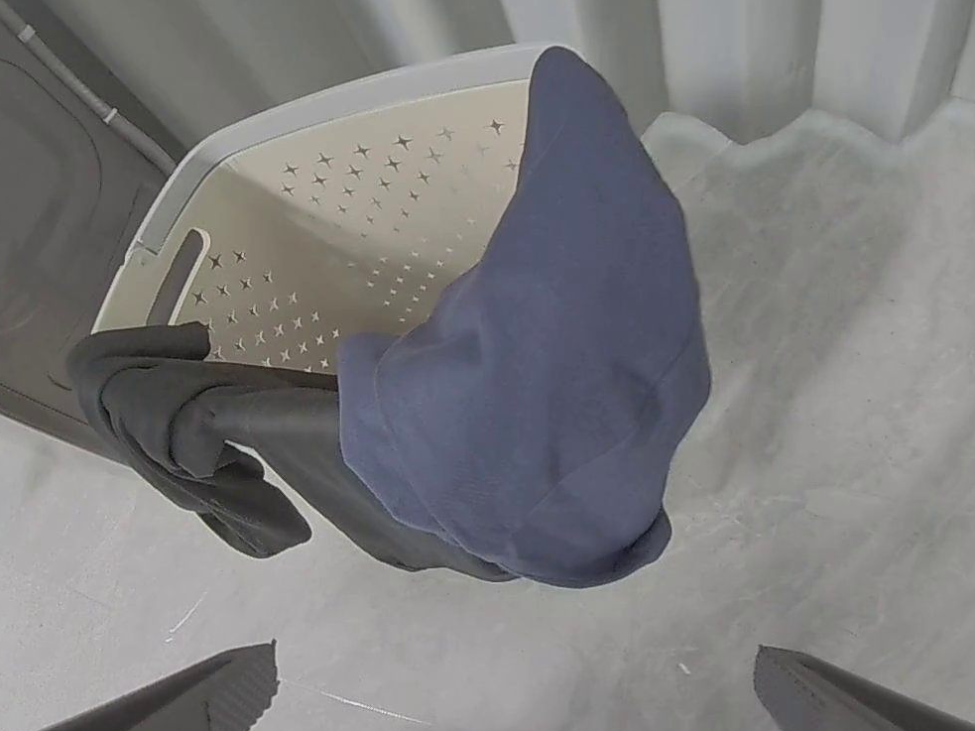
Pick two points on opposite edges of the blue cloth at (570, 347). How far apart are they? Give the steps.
Actual size ≈ 16.9 cm
Edges: (440, 537), (673, 199)
Apparent size = √((673 − 440)² + (537 − 199)²) = 411 px
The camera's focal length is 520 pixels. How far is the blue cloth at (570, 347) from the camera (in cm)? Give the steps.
Distance from the camera = focal length × actual size / apparent size = 520 × 16.9 / 411 = 21.4 cm
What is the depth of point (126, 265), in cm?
36.4
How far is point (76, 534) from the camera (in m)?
0.783
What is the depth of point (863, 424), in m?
0.471
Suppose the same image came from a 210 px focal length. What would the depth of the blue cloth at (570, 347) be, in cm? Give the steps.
Distance from the camera = focal length × actual size / apparent size = 210 × 16.9 / 411 = 8.6 cm
